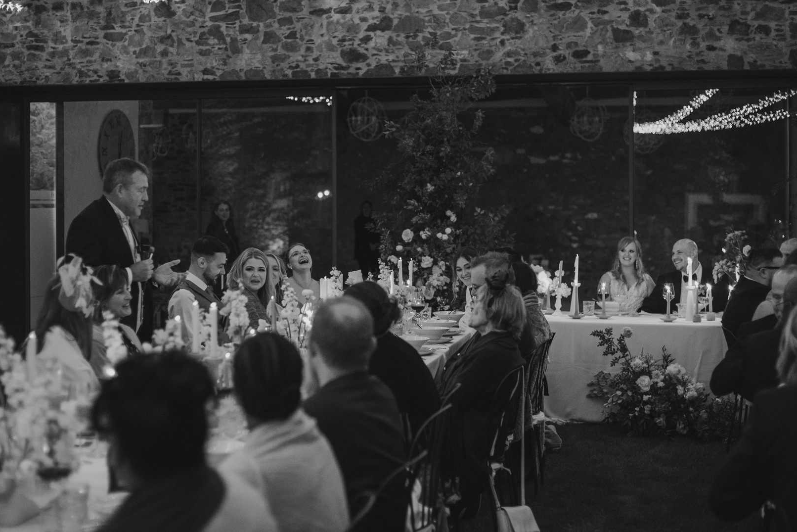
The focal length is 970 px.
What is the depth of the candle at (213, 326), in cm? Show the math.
Edge pixels: (212, 302), (214, 356)
True size ≈ 20.7 cm
Size in pixels = √((214 - 212)² + (356 - 302)²) = 54 px
Depth = focal length · true size / size in pixels = 970 · 20.7 / 54 = 371.8 cm
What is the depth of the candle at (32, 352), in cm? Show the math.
Edge pixels: (31, 331), (31, 379)
True size ≈ 13.8 cm
Size in pixels = 379 - 331 = 48 px
Depth = focal length · true size / size in pixels = 970 · 13.8 / 48 = 278.9 cm
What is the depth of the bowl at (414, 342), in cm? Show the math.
Edge pixels: (401, 335), (420, 350)
True size ≈ 14.9 cm
Size in pixels = √((420 - 401)² + (350 - 335)²) = 24 px
Depth = focal length · true size / size in pixels = 970 · 14.9 / 24 = 602.2 cm
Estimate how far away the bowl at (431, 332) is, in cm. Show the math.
Edge pixels: (411, 329), (447, 330)
True size ≈ 24.6 cm
Size in pixels = √((447 - 411)² + (330 - 329)²) = 36 px
Depth = focal length · true size / size in pixels = 970 · 24.6 / 36 = 662.8 cm
